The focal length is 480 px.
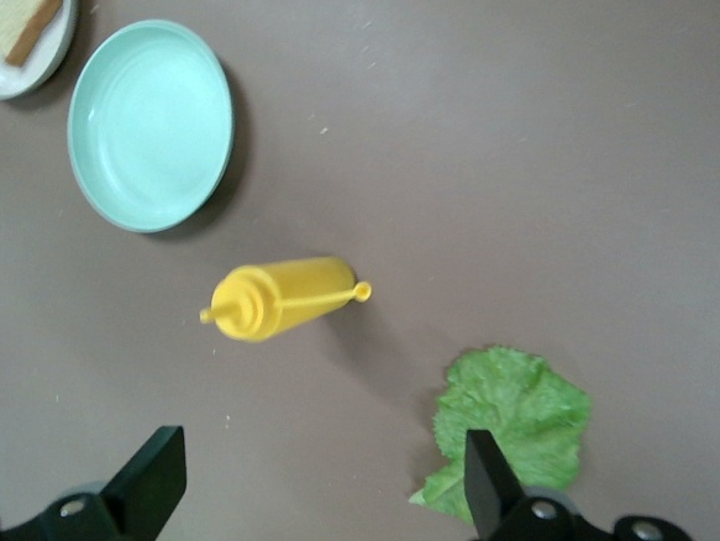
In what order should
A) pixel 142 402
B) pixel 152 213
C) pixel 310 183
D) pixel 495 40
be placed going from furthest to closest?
pixel 142 402 > pixel 152 213 > pixel 310 183 > pixel 495 40

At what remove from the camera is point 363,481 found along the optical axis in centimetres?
43.5

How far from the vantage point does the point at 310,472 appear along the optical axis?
0.45 metres

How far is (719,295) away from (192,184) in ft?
1.48

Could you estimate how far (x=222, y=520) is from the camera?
492mm

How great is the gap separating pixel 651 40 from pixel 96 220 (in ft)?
1.78

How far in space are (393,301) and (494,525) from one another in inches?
11.86

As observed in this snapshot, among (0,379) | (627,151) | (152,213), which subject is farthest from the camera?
(0,379)

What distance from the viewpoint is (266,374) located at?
462 mm

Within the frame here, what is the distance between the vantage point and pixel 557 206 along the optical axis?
0.36m

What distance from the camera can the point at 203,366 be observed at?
0.49m

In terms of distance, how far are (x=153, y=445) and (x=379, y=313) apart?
29.4 cm

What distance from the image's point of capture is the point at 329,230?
43.0 cm

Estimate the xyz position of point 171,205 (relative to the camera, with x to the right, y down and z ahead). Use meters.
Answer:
(-0.189, -0.065, 0.476)

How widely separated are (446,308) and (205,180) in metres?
0.26

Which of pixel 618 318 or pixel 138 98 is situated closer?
pixel 618 318

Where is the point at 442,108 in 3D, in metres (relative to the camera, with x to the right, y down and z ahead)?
(0.068, -0.133, 0.388)

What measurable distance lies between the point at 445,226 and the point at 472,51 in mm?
141

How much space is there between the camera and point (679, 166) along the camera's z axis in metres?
0.34

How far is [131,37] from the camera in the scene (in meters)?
0.46

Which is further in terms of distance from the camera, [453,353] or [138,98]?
[138,98]

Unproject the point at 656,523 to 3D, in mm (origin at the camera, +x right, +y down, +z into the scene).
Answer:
(60, 51, 97)

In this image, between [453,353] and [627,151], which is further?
[453,353]
